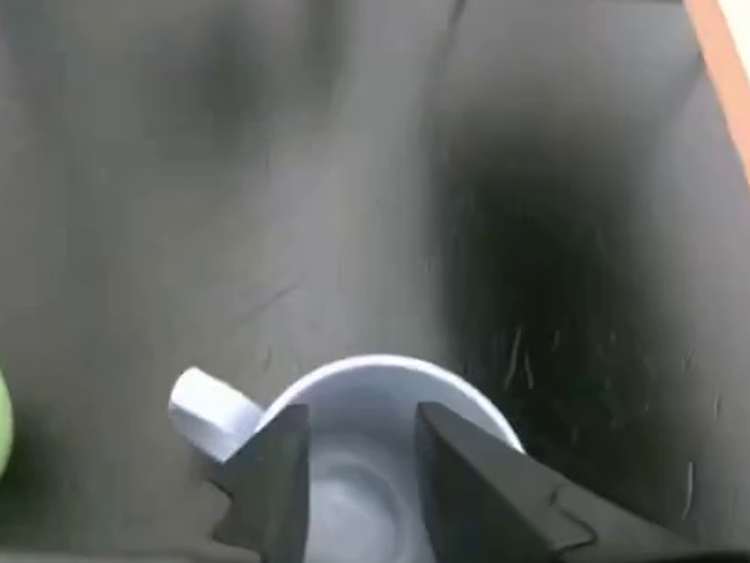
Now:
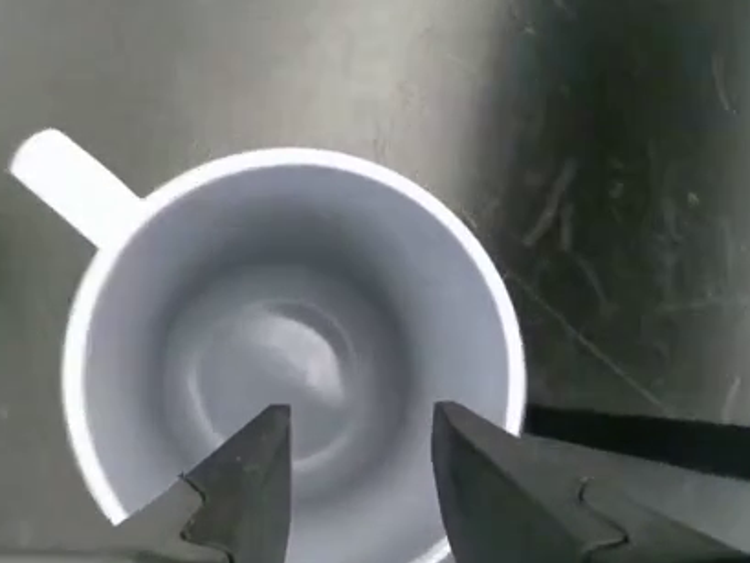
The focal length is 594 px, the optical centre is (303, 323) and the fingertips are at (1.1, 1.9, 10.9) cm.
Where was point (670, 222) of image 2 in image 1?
[600, 354]
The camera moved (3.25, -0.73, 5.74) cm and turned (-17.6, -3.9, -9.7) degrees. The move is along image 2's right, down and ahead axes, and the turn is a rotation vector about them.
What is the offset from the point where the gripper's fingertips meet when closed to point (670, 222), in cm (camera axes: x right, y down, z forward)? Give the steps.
Match in image 1: (600, 354)
Lens distortion: small
Without the rotation = (600, 354) rotated by (17.6, 3.9, 9.7) degrees = (664, 224)
Parallax in x = 664 - 670 = -6 px, too small to triangulate
Depth by eye ≈ 21.2 cm
Right of the camera = (x - centre x) · depth / focal length = (670 - 303) · 21.2 / 594 = 13.1 cm
Down from the camera = (y - centre y) · depth / focal length = (222 - 323) · 21.2 / 594 = -3.6 cm
From the fingertips = (right, down, depth) - fingertips = (13.1, -3.6, 21.2) - (1.1, 1.9, 10.9) = (12.0, -5.5, 10.3) cm
Between the fingers? no
